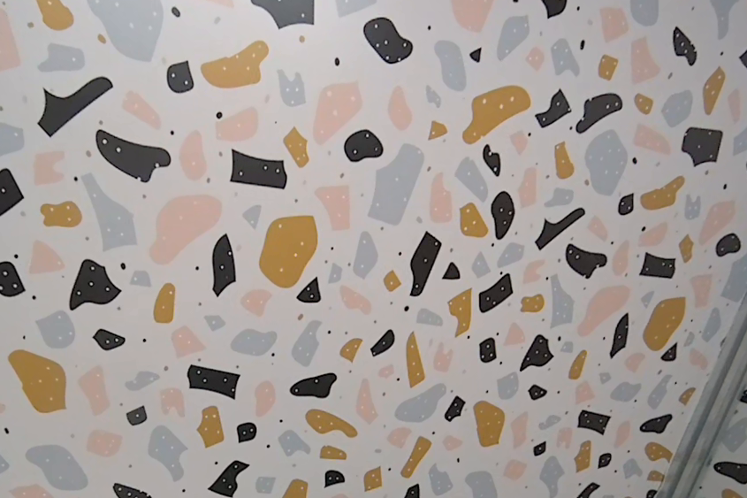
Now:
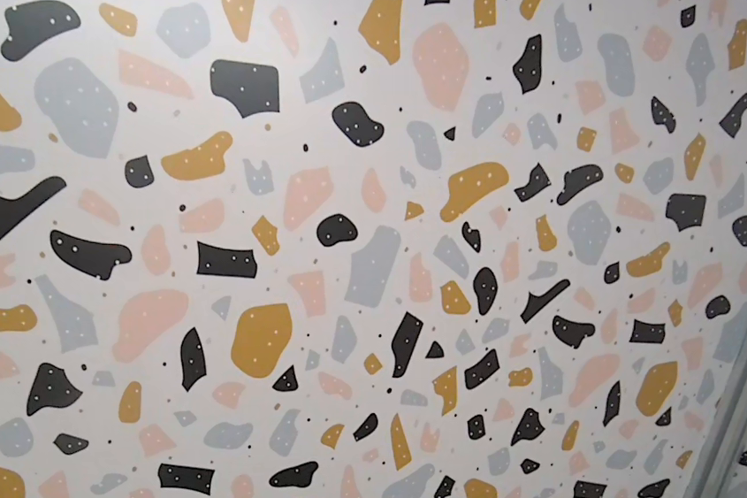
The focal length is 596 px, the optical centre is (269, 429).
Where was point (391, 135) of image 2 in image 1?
[419, 54]
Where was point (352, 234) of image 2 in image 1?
[377, 151]
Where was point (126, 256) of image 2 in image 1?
[166, 159]
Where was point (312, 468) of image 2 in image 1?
[331, 379]
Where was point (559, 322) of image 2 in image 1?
[572, 251]
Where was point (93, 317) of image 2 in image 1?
[133, 218]
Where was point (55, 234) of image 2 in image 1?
[100, 134]
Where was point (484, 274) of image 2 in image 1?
[502, 198]
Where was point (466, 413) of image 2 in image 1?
[478, 335]
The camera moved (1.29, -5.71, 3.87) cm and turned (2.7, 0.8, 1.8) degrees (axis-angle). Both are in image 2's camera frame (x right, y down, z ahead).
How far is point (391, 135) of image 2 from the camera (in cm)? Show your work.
In image 1: (419, 54)
Lens distortion: small, but non-square pixels can throw off triangulation
Estimated depth: about 51.1 cm
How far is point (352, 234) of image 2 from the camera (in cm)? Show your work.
In image 1: (377, 151)
Lens distortion: small, but non-square pixels can throw off triangulation
Estimated depth: about 52.7 cm
